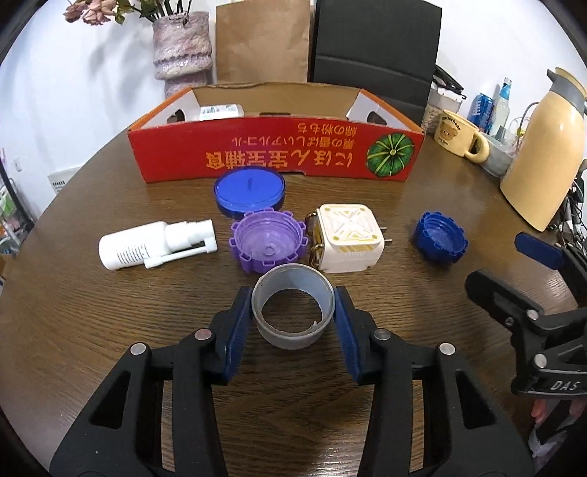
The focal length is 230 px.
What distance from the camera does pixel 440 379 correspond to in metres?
0.047

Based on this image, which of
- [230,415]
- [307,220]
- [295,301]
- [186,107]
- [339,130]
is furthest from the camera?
[186,107]

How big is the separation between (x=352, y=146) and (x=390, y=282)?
140 millimetres

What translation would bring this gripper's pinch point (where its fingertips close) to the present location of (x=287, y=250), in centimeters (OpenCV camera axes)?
(-0.2, -2.3, 1.8)

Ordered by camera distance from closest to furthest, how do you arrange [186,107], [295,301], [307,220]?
1. [295,301]
2. [307,220]
3. [186,107]

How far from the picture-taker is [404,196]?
0.234 meters

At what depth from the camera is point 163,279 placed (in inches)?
5.70

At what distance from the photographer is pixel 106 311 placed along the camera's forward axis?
0.390ft

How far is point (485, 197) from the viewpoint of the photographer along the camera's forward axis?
265 millimetres

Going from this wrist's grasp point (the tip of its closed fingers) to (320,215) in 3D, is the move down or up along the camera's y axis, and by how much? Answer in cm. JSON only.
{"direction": "up", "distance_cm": 4.7}

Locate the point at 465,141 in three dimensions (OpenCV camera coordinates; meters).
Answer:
(0.361, -0.189, 0.340)

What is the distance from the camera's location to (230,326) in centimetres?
7.7

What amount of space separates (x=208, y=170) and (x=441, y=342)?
0.264 meters

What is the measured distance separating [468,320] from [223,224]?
0.223m

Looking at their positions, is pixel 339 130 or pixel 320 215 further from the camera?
pixel 339 130

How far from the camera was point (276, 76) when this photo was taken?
382 mm

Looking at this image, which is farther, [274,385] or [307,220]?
[307,220]

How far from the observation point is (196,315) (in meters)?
0.130

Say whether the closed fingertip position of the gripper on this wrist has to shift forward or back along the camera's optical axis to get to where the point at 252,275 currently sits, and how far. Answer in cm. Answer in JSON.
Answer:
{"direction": "forward", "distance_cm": 2.4}

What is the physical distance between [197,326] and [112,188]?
22.8cm

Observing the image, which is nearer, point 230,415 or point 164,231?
point 230,415

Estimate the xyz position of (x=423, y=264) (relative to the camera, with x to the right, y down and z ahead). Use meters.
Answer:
(0.113, 0.027, 0.169)

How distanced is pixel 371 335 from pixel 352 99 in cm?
42.5

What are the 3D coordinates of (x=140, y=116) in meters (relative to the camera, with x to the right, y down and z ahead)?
(-0.435, -0.334, 0.477)

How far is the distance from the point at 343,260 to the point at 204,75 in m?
0.484

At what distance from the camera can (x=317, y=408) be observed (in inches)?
3.76

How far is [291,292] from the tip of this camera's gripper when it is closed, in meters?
0.018
